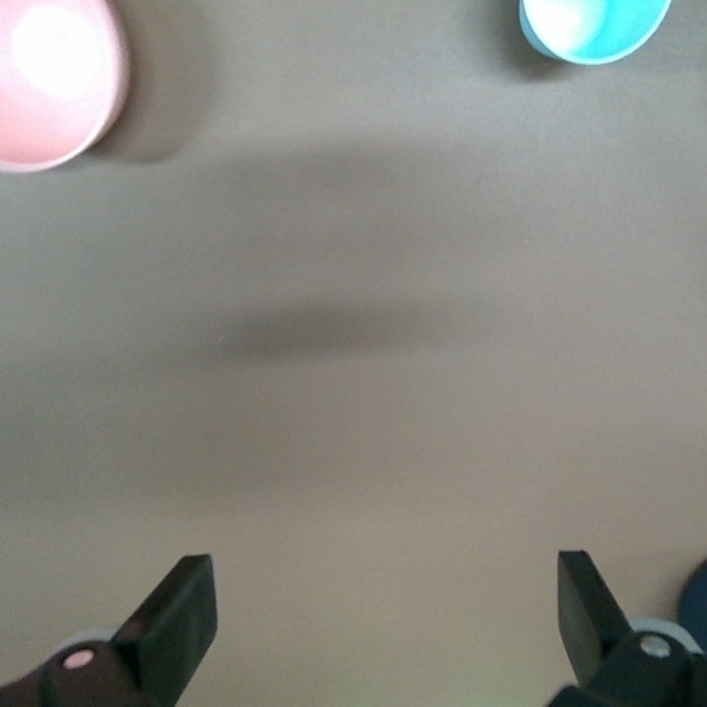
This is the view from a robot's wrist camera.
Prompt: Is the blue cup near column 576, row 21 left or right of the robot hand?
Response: In the photo, the blue cup near column 576, row 21 is found to the right of the gripper.

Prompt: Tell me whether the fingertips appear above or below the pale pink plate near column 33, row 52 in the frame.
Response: In the frame, the fingertips are below the pale pink plate near column 33, row 52.

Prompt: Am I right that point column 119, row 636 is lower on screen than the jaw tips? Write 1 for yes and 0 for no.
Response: 1.

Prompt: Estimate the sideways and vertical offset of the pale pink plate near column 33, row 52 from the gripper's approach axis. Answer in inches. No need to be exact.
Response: The alignment correction needed for the pale pink plate near column 33, row 52 in gripper coordinates is 9 inches to the left and 9 inches up.

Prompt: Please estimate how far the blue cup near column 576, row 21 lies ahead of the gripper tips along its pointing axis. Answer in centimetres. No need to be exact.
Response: Only counting the approach direction, the blue cup near column 576, row 21 is forward of the fingertip plane by 23 centimetres.

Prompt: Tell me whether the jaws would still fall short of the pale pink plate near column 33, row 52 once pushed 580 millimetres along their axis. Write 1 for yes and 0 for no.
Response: 0

